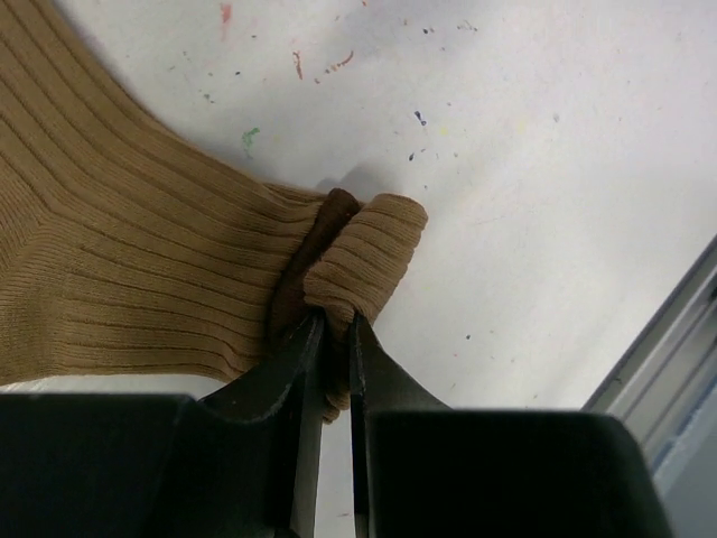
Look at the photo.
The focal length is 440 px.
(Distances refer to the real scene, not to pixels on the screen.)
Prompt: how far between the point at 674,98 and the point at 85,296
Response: About 294mm apart.

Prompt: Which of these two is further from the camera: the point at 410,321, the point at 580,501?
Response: The point at 410,321 sits farther back.

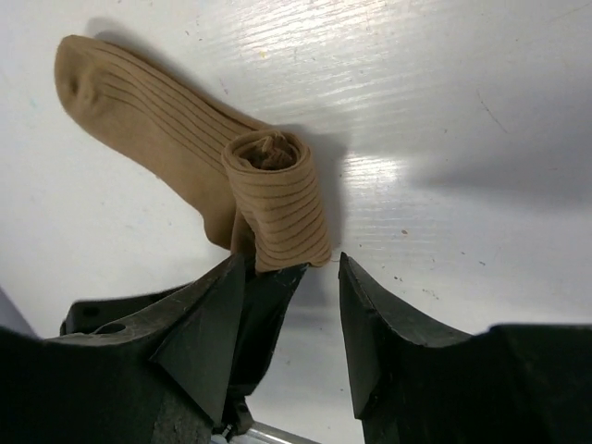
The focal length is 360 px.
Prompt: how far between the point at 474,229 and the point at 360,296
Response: About 97mm apart.

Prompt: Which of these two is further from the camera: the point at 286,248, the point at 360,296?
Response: The point at 286,248 sits farther back.

